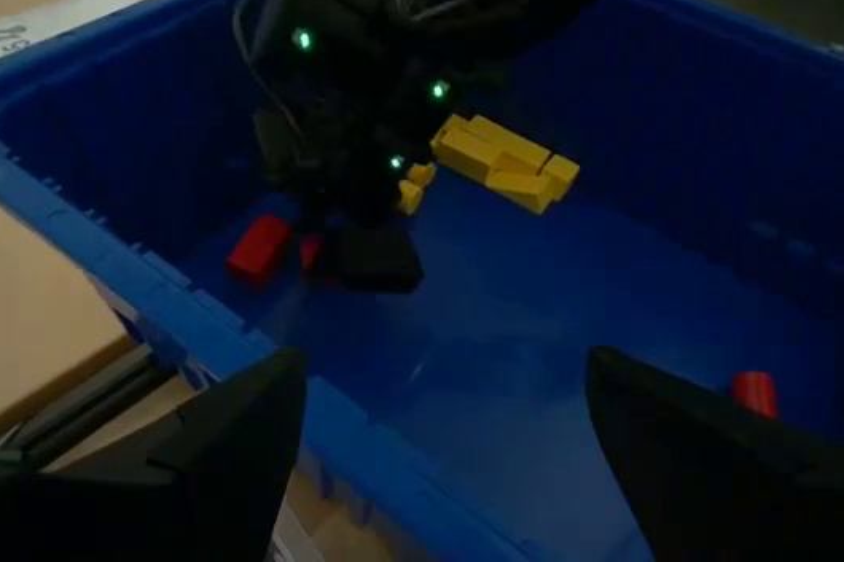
Which way should I push the yellow brick @ (523, 188) to get it farther from the flat-faced red plastic block @ (253, 260): right or left, from the camera's view?
Right
Quick one: tapping the yellow brick @ (523, 188) to move it farther from the flat-faced red plastic block @ (253, 260). left or right side, as seen in the image?
Left
